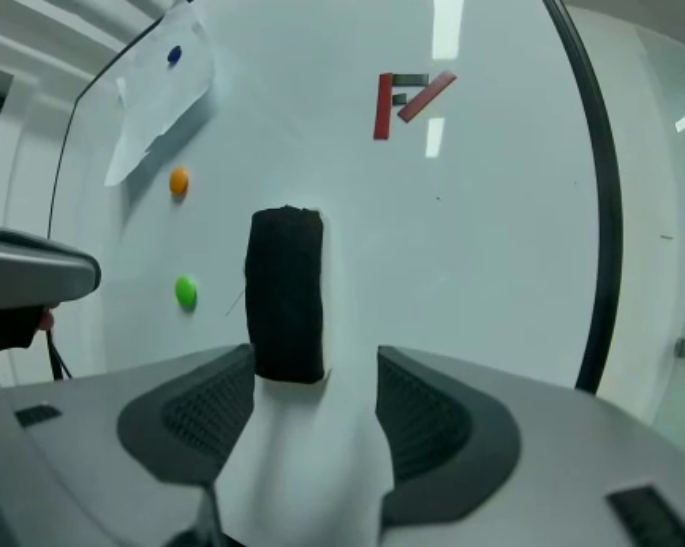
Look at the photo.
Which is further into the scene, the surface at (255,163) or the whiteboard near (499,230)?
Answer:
the surface at (255,163)
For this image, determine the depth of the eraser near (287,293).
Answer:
14.1 centimeters
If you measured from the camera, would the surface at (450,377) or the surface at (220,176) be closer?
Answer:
the surface at (450,377)
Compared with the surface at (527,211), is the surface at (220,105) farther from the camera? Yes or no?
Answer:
yes
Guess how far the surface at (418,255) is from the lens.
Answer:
15.2 centimeters
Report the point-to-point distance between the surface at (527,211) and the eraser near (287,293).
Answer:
15.7 centimeters
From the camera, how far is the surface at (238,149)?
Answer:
18.5 centimeters
